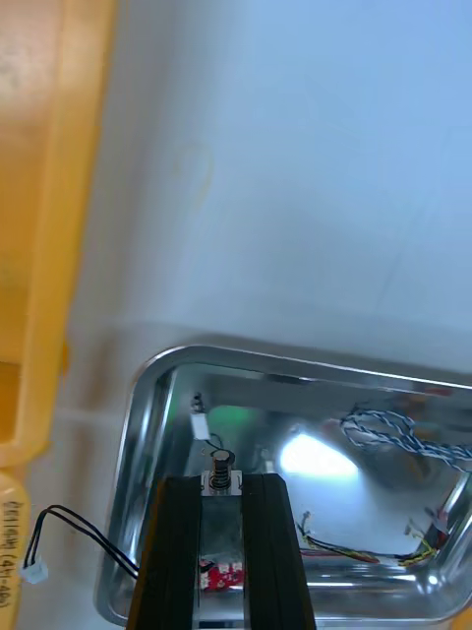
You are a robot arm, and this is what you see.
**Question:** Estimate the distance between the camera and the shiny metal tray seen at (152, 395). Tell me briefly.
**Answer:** Roughly 9.8 inches.

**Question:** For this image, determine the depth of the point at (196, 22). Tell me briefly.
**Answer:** Approximately 7.5 inches.

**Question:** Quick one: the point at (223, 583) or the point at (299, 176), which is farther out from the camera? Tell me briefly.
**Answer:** The point at (223, 583) is deeper.

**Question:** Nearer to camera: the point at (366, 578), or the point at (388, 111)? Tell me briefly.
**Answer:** The point at (388, 111) sits closer.

